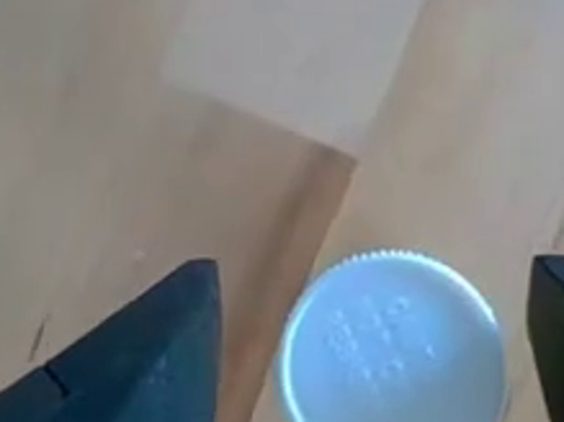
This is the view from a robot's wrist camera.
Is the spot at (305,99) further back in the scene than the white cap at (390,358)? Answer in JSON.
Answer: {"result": true}
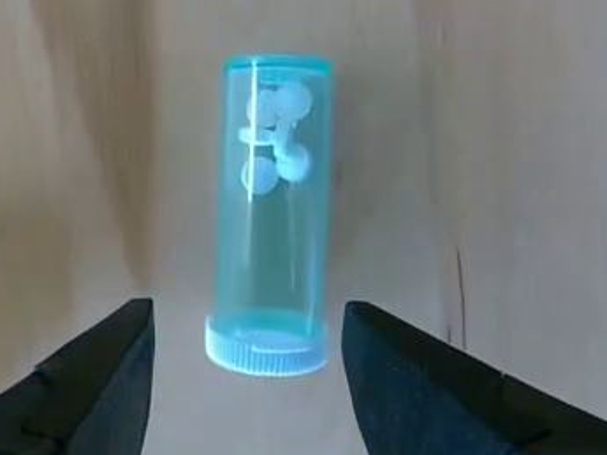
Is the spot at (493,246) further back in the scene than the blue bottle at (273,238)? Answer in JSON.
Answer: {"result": true}
